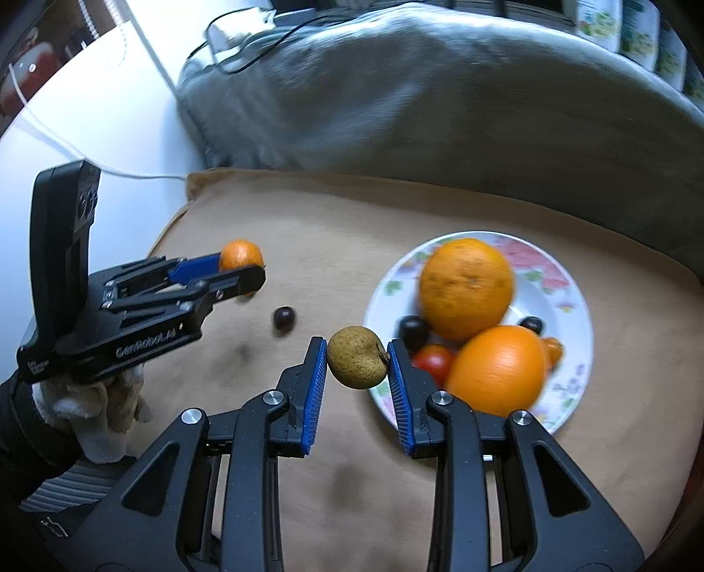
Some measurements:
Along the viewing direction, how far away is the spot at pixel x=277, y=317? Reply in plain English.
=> 24.2 cm or so.
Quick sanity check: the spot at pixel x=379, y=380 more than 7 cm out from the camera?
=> yes
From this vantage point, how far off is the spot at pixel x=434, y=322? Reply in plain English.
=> The spot at pixel x=434, y=322 sits about 17.9 cm away.
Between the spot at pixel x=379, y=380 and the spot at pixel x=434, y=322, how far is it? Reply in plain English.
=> I get 8.3 cm.
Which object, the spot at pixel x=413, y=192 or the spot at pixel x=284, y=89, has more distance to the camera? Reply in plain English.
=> The spot at pixel x=413, y=192 is deeper.
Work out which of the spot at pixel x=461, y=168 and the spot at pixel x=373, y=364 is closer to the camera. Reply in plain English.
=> That's the spot at pixel x=373, y=364.
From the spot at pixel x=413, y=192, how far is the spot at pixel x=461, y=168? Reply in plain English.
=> Somewhere around 7.1 cm.
